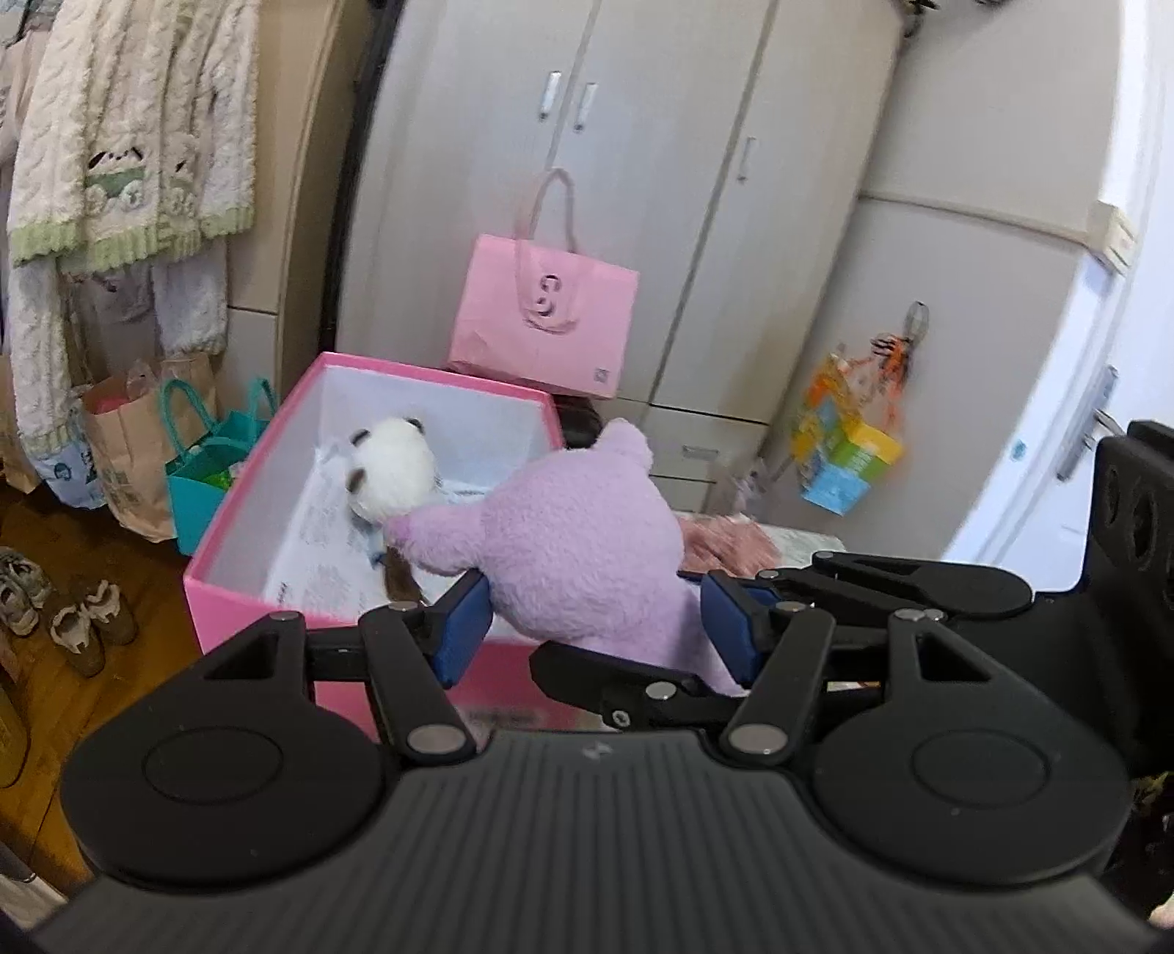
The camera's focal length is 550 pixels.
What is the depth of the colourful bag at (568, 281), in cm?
103.1
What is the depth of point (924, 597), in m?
0.153
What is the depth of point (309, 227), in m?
1.050
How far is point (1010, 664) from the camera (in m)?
0.111
